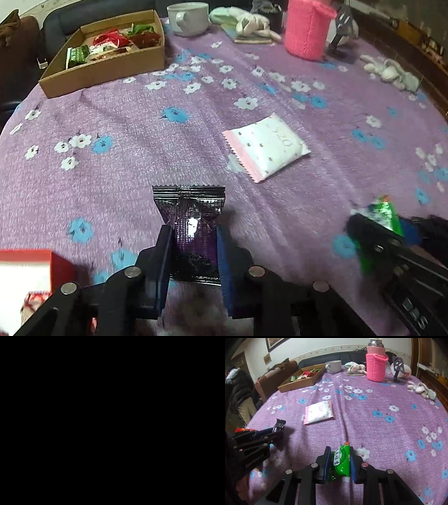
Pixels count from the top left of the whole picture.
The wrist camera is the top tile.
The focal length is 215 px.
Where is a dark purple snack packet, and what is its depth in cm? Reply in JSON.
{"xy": [190, 205], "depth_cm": 12.7}
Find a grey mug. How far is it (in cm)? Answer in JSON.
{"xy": [188, 18], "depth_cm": 32.3}
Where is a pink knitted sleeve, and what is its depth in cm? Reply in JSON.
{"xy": [306, 31], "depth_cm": 25.1}
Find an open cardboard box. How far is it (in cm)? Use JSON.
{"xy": [107, 69], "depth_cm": 25.7}
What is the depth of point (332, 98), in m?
0.228
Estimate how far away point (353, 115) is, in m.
0.209
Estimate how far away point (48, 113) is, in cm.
23.6
